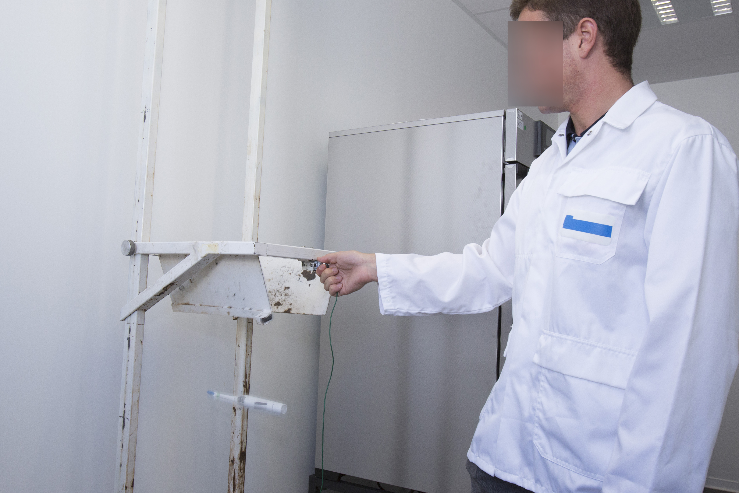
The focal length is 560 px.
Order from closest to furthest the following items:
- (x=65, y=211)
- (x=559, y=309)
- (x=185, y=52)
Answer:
(x=559, y=309)
(x=65, y=211)
(x=185, y=52)

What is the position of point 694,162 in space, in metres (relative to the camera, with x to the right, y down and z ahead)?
(0.44, -0.11, 0.76)

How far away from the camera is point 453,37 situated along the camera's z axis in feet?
9.97

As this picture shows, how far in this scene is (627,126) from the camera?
0.87 meters

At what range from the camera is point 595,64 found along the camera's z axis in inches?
37.8

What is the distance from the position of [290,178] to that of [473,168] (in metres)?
0.66

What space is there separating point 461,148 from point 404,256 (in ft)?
2.16

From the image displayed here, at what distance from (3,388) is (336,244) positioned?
43.0 inches

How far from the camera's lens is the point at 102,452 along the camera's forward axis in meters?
1.40

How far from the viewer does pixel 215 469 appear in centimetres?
172

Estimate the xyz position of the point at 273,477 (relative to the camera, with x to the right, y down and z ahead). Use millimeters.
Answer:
(-327, 785, 1899)

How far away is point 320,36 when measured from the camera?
213 cm

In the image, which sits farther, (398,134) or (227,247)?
(398,134)

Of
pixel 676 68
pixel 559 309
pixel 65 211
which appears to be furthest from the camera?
pixel 676 68

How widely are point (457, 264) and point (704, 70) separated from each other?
3390mm

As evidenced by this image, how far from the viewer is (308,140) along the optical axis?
2079 millimetres

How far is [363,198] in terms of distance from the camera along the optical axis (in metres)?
1.95

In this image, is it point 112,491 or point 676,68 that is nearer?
point 112,491

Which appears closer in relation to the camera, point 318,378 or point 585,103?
point 585,103

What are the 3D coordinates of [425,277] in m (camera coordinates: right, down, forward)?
(0.12, 0.07, 1.18)

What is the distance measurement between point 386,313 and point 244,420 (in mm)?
515

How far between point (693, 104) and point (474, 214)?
288cm

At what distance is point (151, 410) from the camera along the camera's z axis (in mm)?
1521
